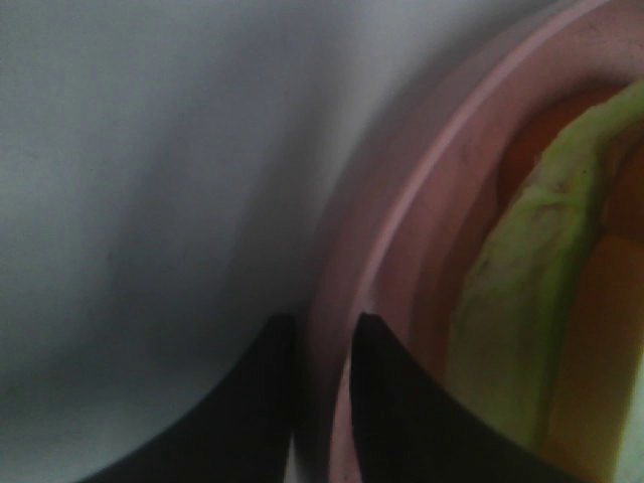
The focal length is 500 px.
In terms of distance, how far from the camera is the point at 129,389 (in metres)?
0.109

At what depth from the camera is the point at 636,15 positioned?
13.2 cm

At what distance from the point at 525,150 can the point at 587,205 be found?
0.067 ft

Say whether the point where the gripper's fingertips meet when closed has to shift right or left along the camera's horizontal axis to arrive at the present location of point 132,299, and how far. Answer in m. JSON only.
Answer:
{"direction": "left", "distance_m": 0.040}

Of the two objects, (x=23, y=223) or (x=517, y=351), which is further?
(x=517, y=351)

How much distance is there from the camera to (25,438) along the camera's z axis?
0.101 m

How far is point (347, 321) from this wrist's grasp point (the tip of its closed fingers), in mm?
24

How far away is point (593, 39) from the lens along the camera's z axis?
0.133m

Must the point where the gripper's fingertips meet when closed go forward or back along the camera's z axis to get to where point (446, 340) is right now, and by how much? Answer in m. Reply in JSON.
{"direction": "forward", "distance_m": 0.018}

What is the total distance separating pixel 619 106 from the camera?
0.423 ft

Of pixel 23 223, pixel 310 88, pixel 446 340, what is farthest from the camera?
pixel 446 340

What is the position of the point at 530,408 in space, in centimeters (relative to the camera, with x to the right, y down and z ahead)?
(5.6, 5.0, 13.7)

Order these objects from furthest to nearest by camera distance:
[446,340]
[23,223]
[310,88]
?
[446,340], [310,88], [23,223]

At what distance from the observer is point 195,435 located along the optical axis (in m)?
0.070

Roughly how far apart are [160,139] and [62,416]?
6.0 centimetres

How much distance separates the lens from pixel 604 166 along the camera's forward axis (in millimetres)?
127

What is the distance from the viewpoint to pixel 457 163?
0.430 feet

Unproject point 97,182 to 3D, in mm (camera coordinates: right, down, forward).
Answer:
(-43, -8, 97)

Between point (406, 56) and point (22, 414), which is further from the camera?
point (406, 56)

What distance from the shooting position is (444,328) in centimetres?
13.8

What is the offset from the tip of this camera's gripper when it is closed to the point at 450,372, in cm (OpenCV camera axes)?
(3.5, 1.0, 1.8)

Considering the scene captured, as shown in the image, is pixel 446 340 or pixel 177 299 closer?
pixel 177 299

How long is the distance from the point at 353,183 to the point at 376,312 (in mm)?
34

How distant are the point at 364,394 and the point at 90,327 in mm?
57

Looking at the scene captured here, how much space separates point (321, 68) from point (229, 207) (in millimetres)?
38

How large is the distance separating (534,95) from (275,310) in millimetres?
88

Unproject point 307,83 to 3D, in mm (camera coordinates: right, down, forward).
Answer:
(-3, -32, 115)
